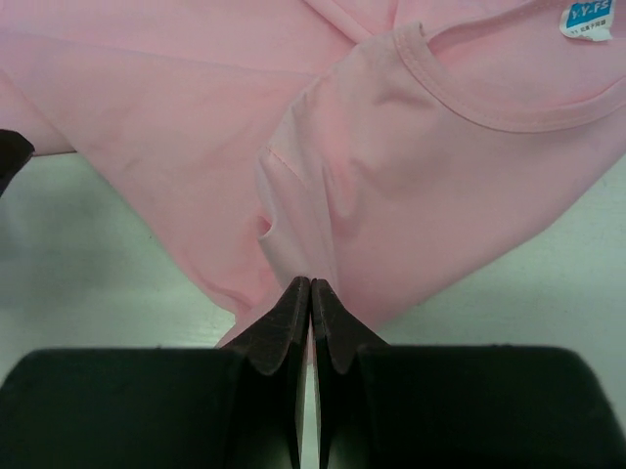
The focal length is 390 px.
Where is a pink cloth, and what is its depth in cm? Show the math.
Position in the image: (431, 151)
Edges: (99, 170), (604, 170)
Apparent size = 604 - 99 = 505 px
Actual size ≈ 32.5 cm
Depth = focal length × actual size / apparent size = 390 × 32.5 / 505 = 25.1 cm
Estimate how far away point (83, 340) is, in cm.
25.6
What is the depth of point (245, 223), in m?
0.250
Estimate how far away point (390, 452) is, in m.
0.028
